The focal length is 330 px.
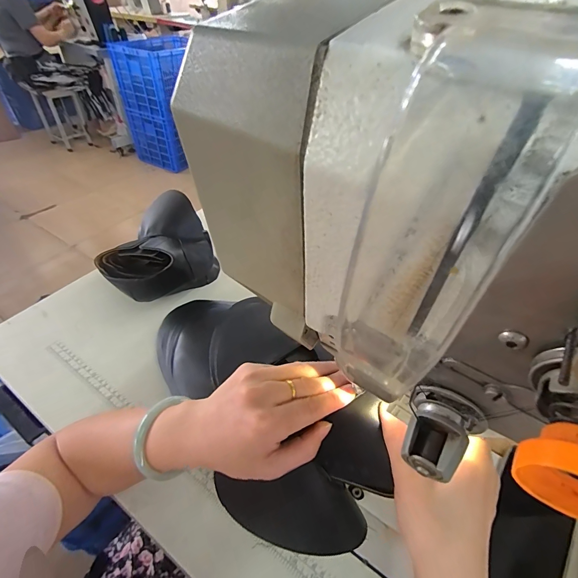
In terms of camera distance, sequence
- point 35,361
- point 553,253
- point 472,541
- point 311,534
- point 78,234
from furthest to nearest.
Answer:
point 78,234 → point 35,361 → point 311,534 → point 472,541 → point 553,253

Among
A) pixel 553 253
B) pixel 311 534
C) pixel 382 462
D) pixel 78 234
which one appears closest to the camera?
pixel 553 253

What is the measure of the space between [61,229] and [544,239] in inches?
102.13

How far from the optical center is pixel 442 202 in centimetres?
8.6

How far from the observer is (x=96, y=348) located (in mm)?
504

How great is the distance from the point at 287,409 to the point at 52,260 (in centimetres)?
213.1

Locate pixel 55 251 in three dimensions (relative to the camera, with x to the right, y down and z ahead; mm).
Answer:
(-1366, -219, 1911)

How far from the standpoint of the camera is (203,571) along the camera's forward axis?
33.3 cm

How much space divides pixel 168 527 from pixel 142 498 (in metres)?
0.042

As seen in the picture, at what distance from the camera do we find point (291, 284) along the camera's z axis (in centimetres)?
15.5

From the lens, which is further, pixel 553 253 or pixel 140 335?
pixel 140 335

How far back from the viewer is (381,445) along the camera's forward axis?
248mm

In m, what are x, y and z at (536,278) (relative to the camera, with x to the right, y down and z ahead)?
(0.058, -0.003, 0.077)

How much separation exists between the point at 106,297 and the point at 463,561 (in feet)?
1.928

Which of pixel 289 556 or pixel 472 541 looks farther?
pixel 289 556

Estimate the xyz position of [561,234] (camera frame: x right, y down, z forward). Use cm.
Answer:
(5.6, -1.1, 6.8)

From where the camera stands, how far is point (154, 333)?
1.730 feet

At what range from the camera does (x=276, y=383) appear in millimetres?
248

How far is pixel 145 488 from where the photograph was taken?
0.373 m

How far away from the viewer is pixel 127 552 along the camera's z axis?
428 mm

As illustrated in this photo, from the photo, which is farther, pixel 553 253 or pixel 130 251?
pixel 130 251

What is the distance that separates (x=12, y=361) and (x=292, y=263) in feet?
1.813

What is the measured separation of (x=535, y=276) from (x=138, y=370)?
509mm
